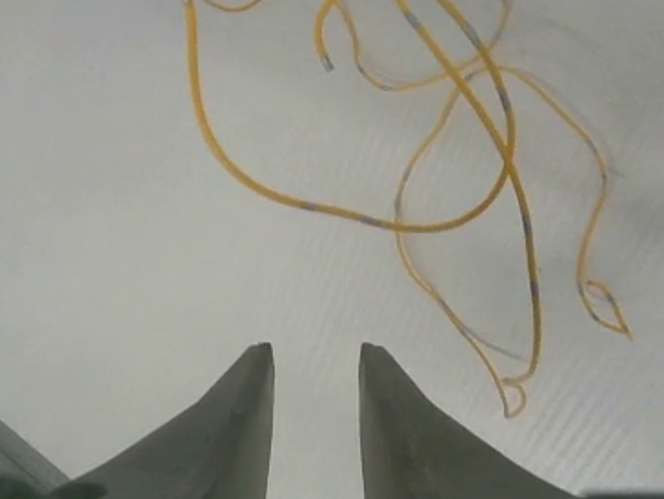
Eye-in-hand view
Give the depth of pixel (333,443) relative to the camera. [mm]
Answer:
320mm, roughly.
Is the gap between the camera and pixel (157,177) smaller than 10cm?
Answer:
no
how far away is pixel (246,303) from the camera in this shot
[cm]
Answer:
Close to 33.2cm.
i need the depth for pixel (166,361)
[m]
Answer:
Roughly 0.355m.
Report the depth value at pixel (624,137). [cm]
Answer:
26.1cm or so.
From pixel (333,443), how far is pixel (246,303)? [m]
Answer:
~0.077m
